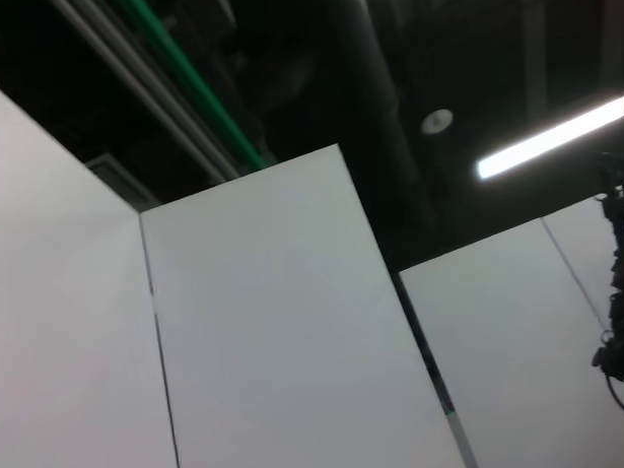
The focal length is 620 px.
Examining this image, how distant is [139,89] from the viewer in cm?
234.2

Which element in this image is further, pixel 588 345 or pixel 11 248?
pixel 588 345

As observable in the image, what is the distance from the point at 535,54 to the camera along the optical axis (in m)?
3.832

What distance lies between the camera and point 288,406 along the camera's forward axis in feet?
3.067

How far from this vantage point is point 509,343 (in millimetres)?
1532

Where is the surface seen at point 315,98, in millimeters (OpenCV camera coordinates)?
(17, -762, 3491)

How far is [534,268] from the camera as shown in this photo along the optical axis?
1610 millimetres

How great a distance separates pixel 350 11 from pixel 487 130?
204.9 centimetres

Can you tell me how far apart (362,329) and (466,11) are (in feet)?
9.406

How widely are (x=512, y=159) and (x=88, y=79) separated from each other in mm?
2886

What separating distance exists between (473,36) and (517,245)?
227.1 cm

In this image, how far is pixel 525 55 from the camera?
150.51 inches

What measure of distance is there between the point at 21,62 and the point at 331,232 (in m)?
1.939

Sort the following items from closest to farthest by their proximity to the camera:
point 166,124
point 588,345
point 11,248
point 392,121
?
point 11,248 → point 588,345 → point 166,124 → point 392,121

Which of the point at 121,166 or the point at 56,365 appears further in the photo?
the point at 121,166

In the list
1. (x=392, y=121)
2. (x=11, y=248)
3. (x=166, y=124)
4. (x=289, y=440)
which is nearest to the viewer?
(x=11, y=248)

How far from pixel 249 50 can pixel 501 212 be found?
289.0 centimetres

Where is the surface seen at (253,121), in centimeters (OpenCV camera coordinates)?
(-28.8, -55.3, 302.8)

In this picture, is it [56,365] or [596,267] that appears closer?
[56,365]

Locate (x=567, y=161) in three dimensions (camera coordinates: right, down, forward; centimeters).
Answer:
(203.6, -57.5, 499.2)

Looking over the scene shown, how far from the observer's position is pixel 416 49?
3.560 metres

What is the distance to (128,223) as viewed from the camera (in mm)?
1091

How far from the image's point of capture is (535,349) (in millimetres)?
1511
